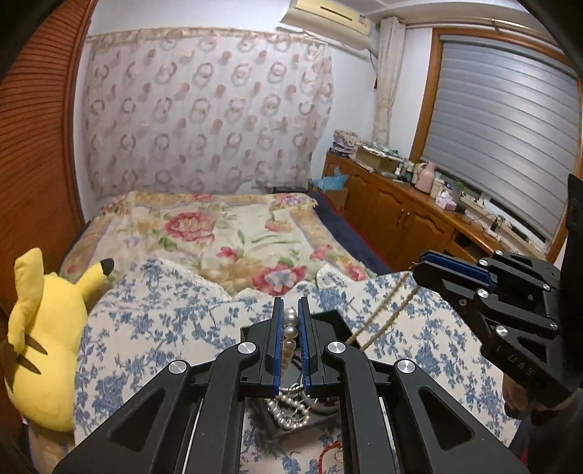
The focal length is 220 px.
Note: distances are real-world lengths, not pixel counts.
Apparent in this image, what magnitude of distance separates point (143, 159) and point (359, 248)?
1.83 m

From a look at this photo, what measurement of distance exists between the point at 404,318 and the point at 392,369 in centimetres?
34.6

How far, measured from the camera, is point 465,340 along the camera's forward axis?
318mm

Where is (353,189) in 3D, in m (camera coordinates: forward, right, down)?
(1.870, 0.546, -0.510)

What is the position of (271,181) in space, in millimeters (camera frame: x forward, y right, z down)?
(2106, -191, -649)

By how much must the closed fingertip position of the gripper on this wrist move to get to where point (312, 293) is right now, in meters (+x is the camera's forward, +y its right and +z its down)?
(0.244, 0.035, 0.043)

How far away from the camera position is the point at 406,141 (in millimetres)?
1695

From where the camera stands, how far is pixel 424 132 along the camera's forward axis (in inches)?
60.06

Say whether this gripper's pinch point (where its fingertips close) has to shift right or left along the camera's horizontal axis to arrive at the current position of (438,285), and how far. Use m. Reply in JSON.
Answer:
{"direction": "right", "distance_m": 0.093}

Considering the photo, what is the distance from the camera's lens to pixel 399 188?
1.43 m

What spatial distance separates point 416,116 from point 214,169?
6.234 ft

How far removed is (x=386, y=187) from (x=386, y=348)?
1497 millimetres

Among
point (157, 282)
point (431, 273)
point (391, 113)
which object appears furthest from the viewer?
point (391, 113)

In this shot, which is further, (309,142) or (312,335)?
(309,142)

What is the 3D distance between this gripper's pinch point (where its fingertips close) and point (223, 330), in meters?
0.20

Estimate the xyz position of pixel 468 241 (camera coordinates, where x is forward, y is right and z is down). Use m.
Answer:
(1.063, 1.089, -0.040)

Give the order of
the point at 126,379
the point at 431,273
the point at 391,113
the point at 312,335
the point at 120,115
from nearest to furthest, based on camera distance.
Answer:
the point at 312,335 < the point at 431,273 < the point at 126,379 < the point at 120,115 < the point at 391,113

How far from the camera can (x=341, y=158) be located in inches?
77.90

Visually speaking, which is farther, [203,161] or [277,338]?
[203,161]

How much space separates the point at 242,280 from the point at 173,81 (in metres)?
1.72

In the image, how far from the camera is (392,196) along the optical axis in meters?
1.50

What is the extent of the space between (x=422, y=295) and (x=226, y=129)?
188.5 centimetres

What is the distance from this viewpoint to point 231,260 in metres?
0.83

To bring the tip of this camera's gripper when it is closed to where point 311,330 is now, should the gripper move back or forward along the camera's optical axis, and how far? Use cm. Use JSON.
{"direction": "back", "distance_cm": 4.1}

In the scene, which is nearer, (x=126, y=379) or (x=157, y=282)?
(x=126, y=379)

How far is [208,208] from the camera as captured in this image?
3.830 ft

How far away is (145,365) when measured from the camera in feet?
0.69
